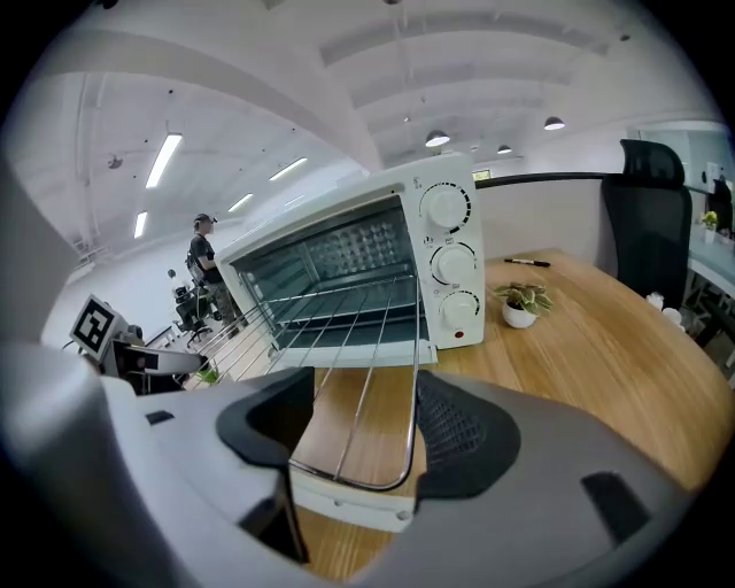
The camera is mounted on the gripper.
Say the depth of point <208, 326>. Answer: Depth: 2.985 m.
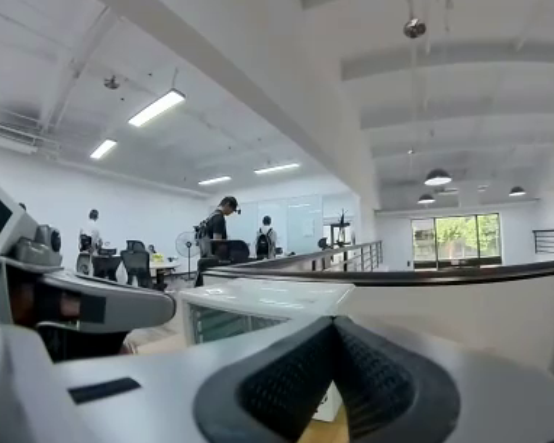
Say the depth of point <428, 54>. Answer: Depth: 2.039 m.
